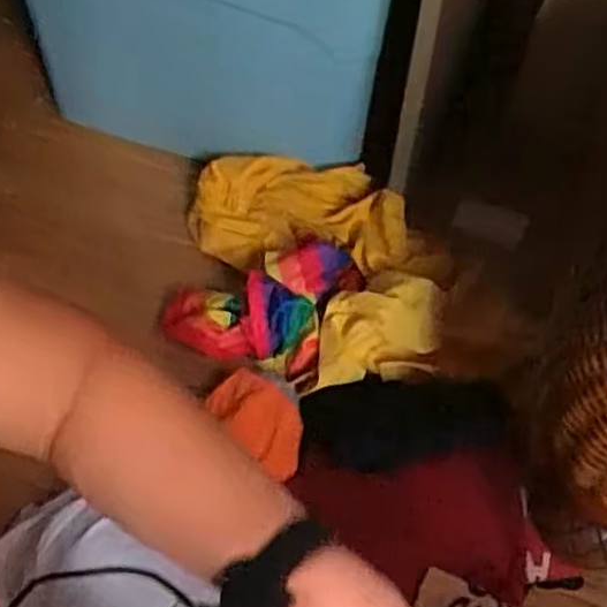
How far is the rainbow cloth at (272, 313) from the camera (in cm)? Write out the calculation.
Endpoints: (165, 300), (315, 372)
Real span ≈ 22.1 cm
Span in the image = √((315 - 165)² + (372 - 300)²) = 166 px
Focal length ≈ 800 px
Depth = focal length × real span / span in the image = 800 × 22.1 / 166 = 106.5 cm
